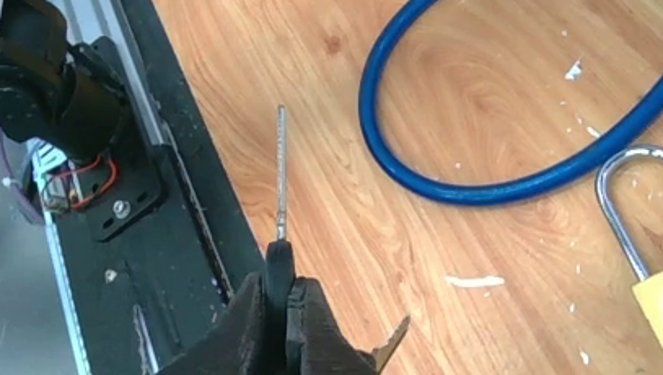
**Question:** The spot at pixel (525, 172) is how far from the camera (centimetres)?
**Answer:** Roughly 40.6 cm.

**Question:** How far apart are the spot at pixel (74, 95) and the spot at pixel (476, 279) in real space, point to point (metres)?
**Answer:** Roughly 0.322 m.

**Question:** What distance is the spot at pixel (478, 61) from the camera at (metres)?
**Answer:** Roughly 0.449 m.

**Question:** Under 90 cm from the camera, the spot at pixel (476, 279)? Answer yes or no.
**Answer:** Yes.

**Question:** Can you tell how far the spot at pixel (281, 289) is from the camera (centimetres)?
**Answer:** Roughly 13.4 cm.

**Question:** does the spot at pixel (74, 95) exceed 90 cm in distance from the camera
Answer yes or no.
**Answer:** No.

